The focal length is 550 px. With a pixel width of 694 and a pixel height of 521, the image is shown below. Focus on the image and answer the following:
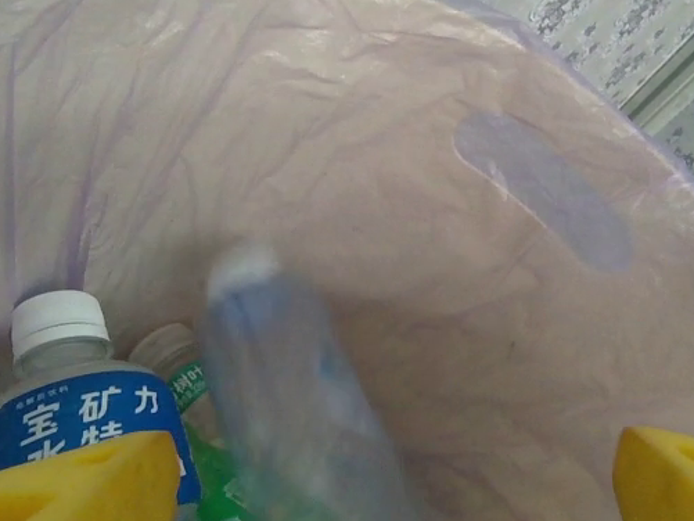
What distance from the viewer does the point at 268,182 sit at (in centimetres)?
24.7

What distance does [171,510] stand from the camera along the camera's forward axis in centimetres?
9.6

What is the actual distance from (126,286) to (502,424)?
0.195m

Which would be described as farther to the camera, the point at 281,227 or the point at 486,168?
the point at 281,227

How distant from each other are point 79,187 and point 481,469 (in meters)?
0.229

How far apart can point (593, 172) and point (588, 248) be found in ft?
0.103

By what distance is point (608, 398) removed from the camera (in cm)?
21.3

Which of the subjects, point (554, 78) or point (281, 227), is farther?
point (281, 227)

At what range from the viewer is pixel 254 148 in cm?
22.7

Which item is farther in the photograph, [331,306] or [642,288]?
[331,306]

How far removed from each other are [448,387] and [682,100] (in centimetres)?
49.8

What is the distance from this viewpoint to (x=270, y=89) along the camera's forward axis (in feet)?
0.666

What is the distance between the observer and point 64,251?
0.685 feet

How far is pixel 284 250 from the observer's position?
292 millimetres

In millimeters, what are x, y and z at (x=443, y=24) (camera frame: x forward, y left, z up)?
(189, -34, 84)

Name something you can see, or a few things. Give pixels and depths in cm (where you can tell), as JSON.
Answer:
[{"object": "pink-lined bin", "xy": [518, 269], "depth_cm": 23.8}, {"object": "blurred clear bottle", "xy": [291, 392]}]

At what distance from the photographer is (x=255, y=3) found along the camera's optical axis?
0.563 ft

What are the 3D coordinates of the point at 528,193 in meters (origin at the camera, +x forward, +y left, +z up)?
(0.218, -0.074, 0.028)
